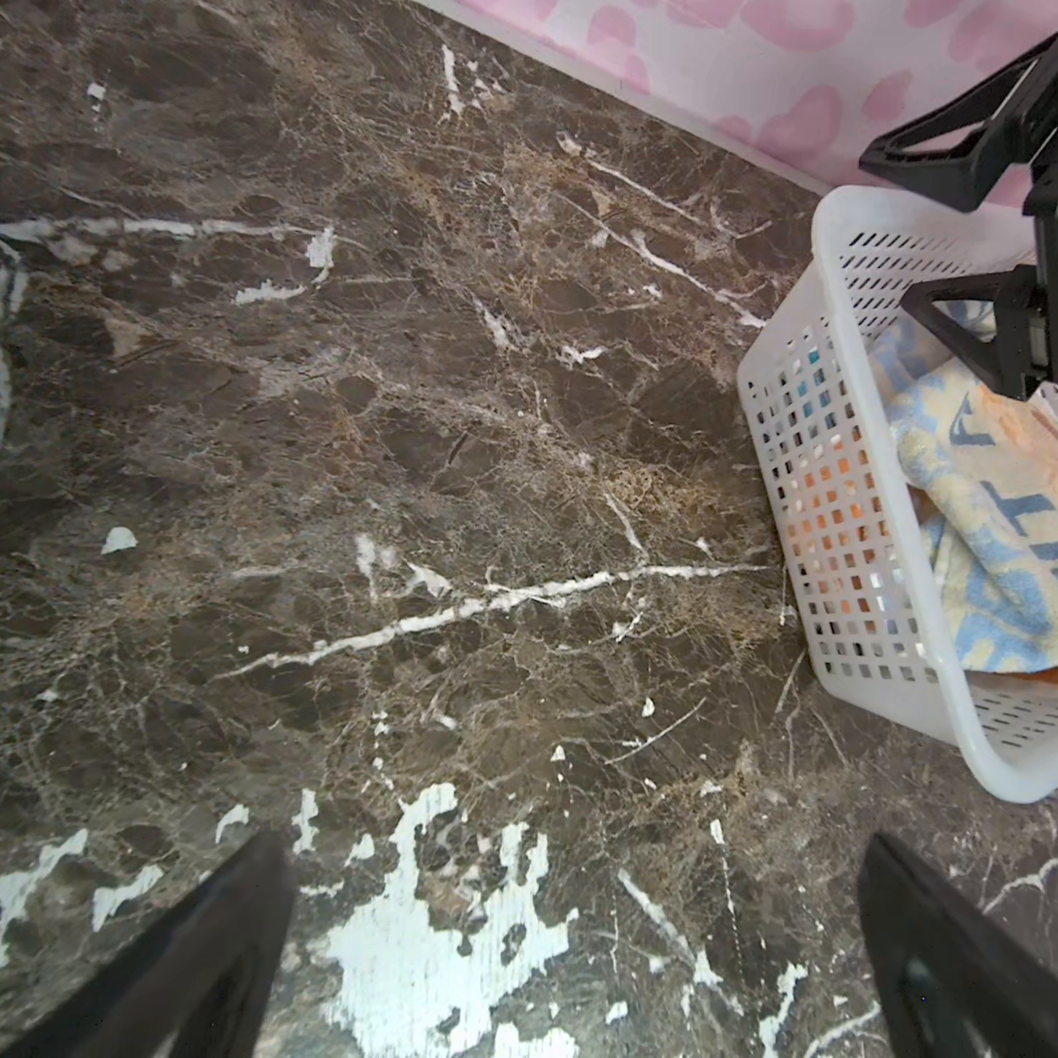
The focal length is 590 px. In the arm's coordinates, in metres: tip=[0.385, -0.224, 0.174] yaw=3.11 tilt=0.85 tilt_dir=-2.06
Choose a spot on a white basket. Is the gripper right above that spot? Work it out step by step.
White basket: pixel (887, 240)
Spot straight below the gripper: (374, 776)
Offset right in the image ≈ 0.222 m
Offset up in the image ≈ 0.242 m
Image right, in the arm's axes = (cos(yaw), sin(yaw)) = (cos(3.11), sin(3.11)) = (-1.000, 0.032)
Image up, in the arm's axes = (-sin(yaw), cos(yaw)) = (-0.032, -1.000)
Move = offset right · image right + offset up · image up = 0.222 · (-1.000, 0.032) + 0.242 · (-0.032, -1.000) = (-0.230, -0.235) m
Target = tip + move = (0.385, -0.224) + (-0.230, -0.235) = (0.155, -0.459) m
Length of the move = √((-0.230)² + (-0.235)²) = 0.329 m
Lined up (within 0.02 m)? 0.329 ≥ 0.02, so no
